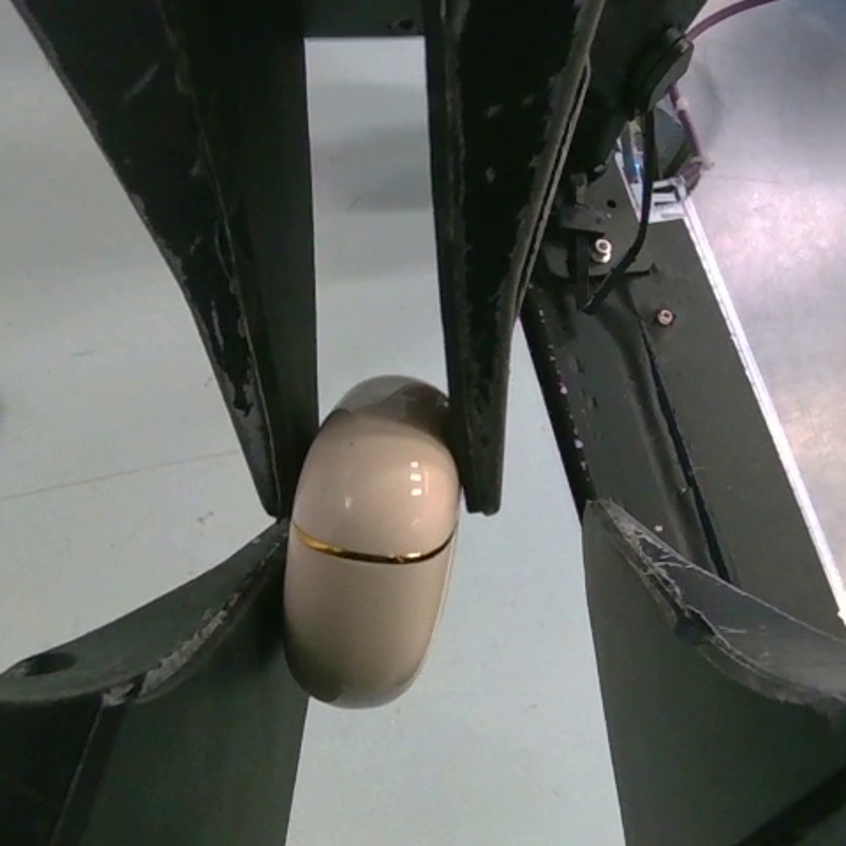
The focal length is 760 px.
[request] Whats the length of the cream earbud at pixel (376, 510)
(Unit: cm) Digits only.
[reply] 4.6
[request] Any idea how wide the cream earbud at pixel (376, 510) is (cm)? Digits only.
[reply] 2.2
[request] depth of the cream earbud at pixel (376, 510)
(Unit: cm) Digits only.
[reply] 9.5
